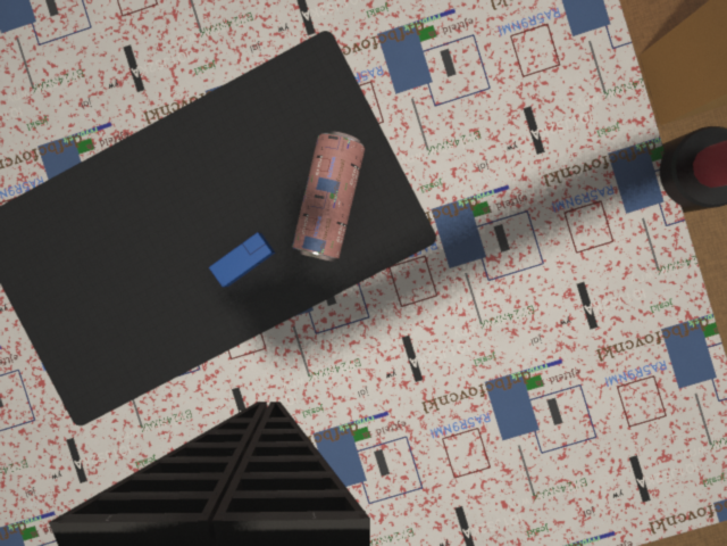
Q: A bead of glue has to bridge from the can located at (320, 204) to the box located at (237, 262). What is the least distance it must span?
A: 2.7 centimetres
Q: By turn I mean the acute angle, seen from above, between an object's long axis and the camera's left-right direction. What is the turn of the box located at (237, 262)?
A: 35°
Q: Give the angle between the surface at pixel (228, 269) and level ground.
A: 0°
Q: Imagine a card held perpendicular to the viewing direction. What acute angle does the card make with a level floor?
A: 2°
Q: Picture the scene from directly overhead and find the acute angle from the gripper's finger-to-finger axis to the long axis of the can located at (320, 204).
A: 76°
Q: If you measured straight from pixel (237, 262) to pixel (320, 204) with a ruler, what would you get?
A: 12.2 centimetres
